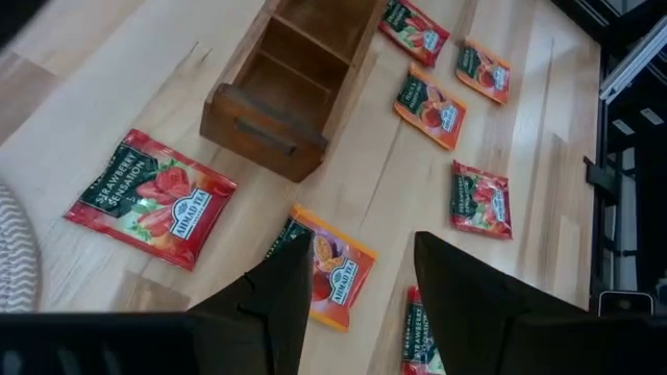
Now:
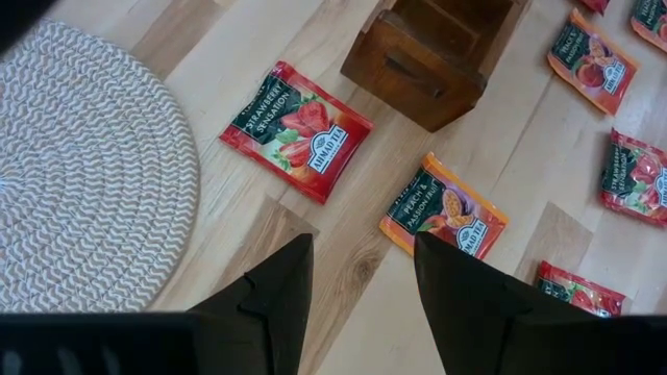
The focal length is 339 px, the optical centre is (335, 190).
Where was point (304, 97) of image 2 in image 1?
[162, 164]
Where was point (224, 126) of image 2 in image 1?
[69, 204]
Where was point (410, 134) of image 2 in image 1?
[276, 188]
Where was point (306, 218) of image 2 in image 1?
[175, 287]
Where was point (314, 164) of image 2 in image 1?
[177, 230]
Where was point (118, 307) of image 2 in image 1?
out of view
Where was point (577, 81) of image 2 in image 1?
[422, 123]
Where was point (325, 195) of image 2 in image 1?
[193, 260]
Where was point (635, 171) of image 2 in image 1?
[476, 194]
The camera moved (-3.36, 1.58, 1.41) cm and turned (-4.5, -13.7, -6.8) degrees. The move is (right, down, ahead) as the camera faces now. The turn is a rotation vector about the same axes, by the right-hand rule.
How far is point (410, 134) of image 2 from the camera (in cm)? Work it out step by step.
In image 1: (276, 188)
Lens distortion: small
Without the rotation = (276, 188) rotated by (4.5, 13.7, 6.8) degrees = (360, 159)
Shift in x = 360 - 410 = -50 px
Pixels from centre = 360 - 335 = 25 px
Depth = (focal length × move right - pixels from centre × move ahead) / shift = (339 × (-3.36) - 25 × 1.41) / (-50) = (-1139.04 - 35.25) / (-50) = -1174.29 / (-50) = 23.5 cm
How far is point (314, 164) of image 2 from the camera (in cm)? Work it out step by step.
In image 1: (177, 230)
Lens distortion: small
Without the rotation = (177, 230) rotated by (4.5, 13.7, 6.8) degrees = (266, 188)
Shift in x = 266 - 314 = -48 px
Pixels from centre = 266 - 335 = -69 px
Depth = (focal length × move right - pixels from centre × move ahead) / shift = (339 × (-3.36) - (-69) × 1.41) / (-48) = (-1139.04 - (-97.29)) / (-48) = -1041.75 / (-48) = 21.7 cm
